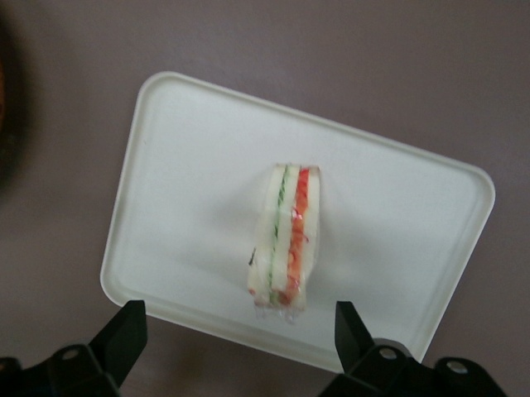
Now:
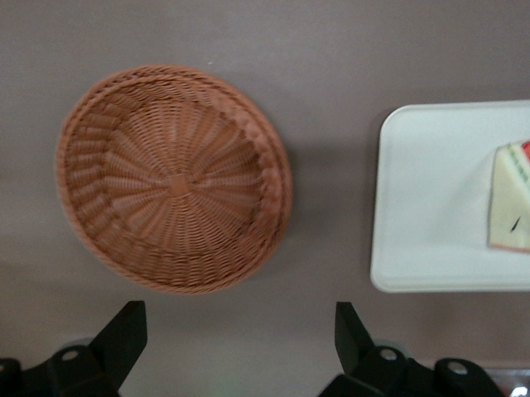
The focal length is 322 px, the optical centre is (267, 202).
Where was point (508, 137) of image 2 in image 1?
[290, 155]
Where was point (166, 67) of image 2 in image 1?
out of view
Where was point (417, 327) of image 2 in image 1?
[153, 367]
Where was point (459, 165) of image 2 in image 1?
[230, 170]
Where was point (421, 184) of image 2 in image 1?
[183, 180]
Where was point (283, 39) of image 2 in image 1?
out of view
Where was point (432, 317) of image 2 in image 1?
[173, 359]
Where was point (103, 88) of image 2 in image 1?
out of view
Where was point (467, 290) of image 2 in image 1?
[218, 337]
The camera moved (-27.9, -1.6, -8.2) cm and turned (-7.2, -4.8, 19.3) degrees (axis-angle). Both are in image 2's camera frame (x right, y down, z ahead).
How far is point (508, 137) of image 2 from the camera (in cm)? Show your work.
Same point in image 1: (290, 155)
Lens distortion: small
Without the rotation = (290, 155) rotated by (7.2, 4.8, -19.3) degrees = (293, 103)
Shift in x = 293 - 508 = -215 px
Pixels from centre = 293 - 267 = 26 px
Depth = (focal length * move right - pixels from centre * move ahead) / shift = (322 * (-27.9) - 26 * (-8.2)) / (-215) = (-8983.8 - (-213.2)) / (-215) = -8770.6 / (-215) = 40.8 cm
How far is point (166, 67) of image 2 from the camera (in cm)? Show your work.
Same point in image 1: out of view, so can't triangulate
Depth: about 34.5 cm
